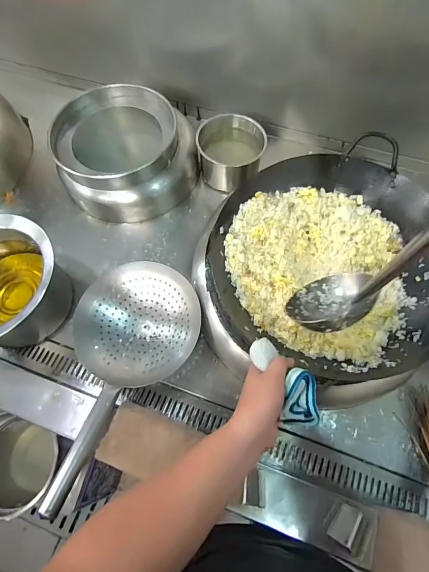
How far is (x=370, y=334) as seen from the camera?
57.3 centimetres

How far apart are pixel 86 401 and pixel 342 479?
0.505m

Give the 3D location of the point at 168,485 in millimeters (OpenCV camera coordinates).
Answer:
(-47, 208, 364)

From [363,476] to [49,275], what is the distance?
0.712 meters

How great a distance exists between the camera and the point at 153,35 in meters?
0.970

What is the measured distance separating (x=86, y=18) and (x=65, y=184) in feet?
1.855

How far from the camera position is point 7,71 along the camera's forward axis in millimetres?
1160

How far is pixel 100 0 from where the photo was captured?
94.6 cm

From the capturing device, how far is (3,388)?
69.0 centimetres

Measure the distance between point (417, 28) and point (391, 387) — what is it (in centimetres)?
73.6

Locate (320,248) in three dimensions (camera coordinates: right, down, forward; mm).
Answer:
(224, -79, 691)

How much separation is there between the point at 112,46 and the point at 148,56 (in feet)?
0.398

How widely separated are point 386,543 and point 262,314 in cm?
39.8

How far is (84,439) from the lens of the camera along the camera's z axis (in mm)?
588

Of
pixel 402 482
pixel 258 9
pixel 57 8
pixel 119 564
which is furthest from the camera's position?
pixel 57 8

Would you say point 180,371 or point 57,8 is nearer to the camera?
point 180,371

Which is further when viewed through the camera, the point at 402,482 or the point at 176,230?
the point at 176,230

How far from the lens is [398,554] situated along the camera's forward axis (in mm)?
513

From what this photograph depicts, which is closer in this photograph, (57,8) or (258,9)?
(258,9)

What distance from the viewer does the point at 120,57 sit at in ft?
3.540

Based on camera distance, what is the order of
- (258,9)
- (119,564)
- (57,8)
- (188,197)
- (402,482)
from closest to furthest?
(119,564), (402,482), (258,9), (188,197), (57,8)

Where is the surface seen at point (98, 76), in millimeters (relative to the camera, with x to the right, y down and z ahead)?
(-396, -725, 1147)

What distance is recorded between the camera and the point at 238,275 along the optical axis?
619mm
